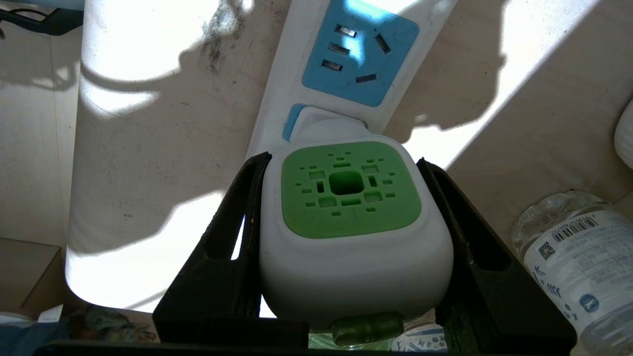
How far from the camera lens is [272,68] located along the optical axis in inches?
6.06

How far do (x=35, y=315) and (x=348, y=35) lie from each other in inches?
56.10

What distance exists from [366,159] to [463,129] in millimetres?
132

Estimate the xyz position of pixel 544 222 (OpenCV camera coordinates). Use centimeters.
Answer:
(16.6, 3.1, 23.3)

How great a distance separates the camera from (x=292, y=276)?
2.83 inches

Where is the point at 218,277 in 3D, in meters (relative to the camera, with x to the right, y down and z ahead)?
(-0.022, 0.022, 0.071)

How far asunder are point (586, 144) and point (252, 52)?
0.224 m

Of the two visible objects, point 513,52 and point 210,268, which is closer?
point 210,268

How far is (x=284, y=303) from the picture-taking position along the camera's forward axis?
74 millimetres

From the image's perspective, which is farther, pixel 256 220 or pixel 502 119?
pixel 502 119

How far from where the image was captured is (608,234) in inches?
7.99

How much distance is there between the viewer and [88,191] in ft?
0.647

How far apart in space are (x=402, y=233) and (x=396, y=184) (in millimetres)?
16

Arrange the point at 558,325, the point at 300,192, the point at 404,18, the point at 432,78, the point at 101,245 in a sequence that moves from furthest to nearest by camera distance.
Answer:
the point at 101,245
the point at 432,78
the point at 404,18
the point at 300,192
the point at 558,325

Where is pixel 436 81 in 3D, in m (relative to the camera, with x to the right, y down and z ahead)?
(0.065, -0.054, 0.175)

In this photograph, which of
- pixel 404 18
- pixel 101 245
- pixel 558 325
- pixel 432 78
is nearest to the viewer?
pixel 558 325

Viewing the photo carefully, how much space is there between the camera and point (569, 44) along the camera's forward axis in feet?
0.556

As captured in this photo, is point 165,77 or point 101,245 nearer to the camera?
point 165,77

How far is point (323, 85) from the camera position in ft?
0.494

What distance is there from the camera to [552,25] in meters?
0.163

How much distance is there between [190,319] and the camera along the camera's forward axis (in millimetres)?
62

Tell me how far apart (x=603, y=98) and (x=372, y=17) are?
160 mm

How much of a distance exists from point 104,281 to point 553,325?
28.7cm
